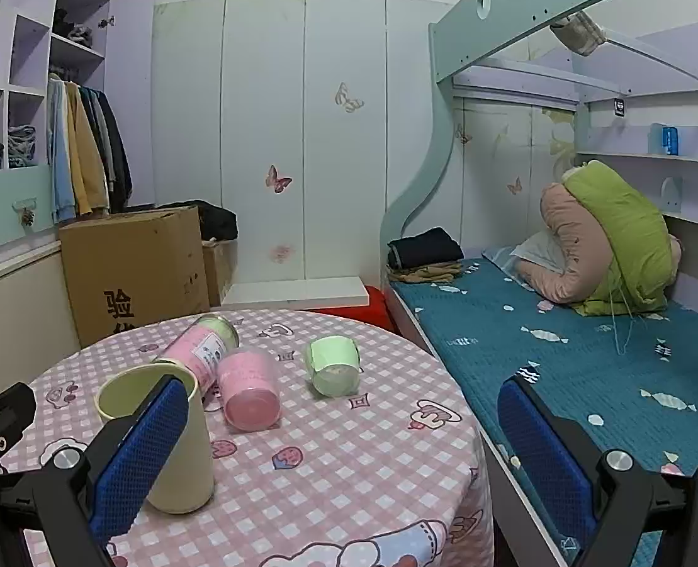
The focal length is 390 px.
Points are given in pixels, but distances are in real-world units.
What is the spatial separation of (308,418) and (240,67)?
1.724 metres

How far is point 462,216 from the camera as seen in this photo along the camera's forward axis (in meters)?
1.911

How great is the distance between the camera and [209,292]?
1.539 meters

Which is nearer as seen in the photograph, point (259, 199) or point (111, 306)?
point (111, 306)

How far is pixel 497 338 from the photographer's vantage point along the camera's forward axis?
1.150 metres

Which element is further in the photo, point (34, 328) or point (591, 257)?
point (591, 257)

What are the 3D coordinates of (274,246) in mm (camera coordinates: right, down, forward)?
(-358, -179, 1854)

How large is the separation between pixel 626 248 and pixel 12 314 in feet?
6.664

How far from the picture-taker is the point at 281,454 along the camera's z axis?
1.074 ft

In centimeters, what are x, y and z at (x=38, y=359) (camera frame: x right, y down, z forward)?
(-96.5, 24.6, 91.1)

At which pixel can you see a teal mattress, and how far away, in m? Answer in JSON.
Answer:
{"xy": [622, 364], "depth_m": 0.905}

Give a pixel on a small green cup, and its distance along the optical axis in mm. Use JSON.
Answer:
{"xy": [333, 364], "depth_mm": 398}

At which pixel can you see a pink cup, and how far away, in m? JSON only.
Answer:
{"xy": [248, 390], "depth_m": 0.344}

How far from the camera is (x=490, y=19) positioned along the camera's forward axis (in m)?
1.025

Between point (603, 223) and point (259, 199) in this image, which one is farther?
point (259, 199)

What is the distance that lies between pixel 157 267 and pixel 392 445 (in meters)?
1.018

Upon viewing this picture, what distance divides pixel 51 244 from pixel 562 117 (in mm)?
2480

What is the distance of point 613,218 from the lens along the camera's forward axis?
121.5 centimetres

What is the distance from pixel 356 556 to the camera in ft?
0.718

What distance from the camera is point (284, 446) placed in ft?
1.109
